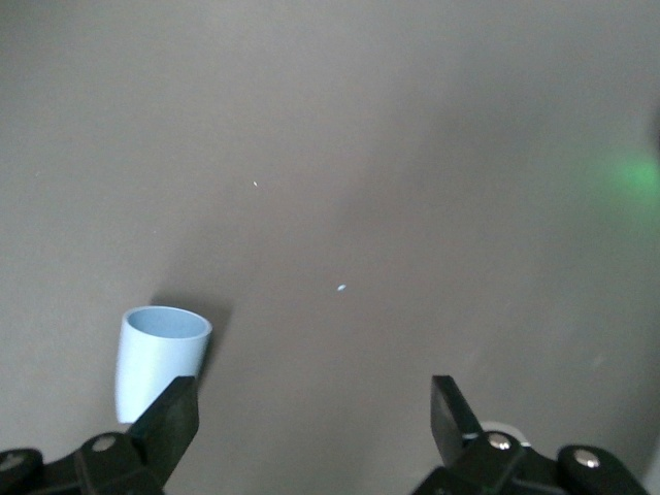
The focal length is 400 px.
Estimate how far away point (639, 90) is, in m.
0.534
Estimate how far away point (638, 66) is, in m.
0.530
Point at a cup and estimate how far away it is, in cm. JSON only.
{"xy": [163, 339], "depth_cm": 36.5}
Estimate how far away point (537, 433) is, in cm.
54.2
